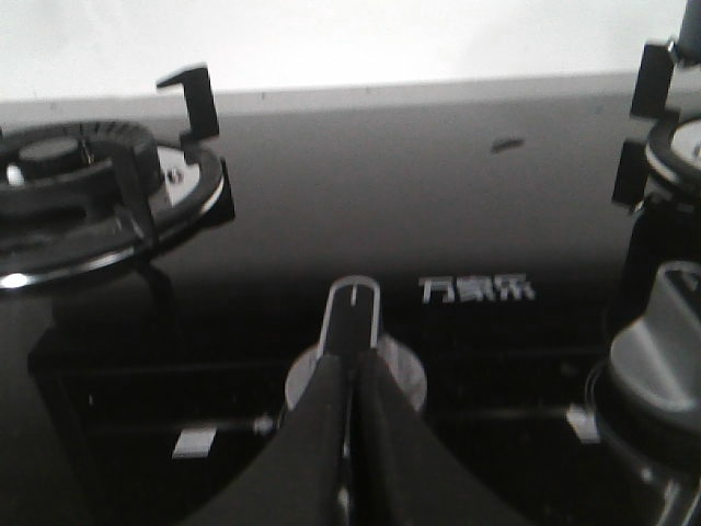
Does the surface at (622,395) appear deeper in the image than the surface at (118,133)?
nope

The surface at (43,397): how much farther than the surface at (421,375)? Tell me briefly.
That's about 0.027 meters.

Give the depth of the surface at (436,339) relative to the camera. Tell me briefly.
The depth is 0.208 meters.

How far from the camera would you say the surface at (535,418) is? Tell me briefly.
0.172 meters, roughly.

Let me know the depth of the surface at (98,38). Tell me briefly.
It's 0.540 meters away.

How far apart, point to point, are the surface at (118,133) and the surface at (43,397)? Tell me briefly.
0.195 meters

